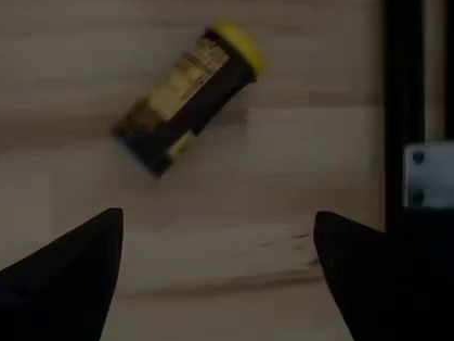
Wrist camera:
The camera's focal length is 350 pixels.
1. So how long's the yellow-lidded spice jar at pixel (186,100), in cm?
11.0 centimetres
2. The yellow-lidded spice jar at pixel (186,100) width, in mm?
41 millimetres
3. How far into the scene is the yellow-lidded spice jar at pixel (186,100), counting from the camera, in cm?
23.0 centimetres
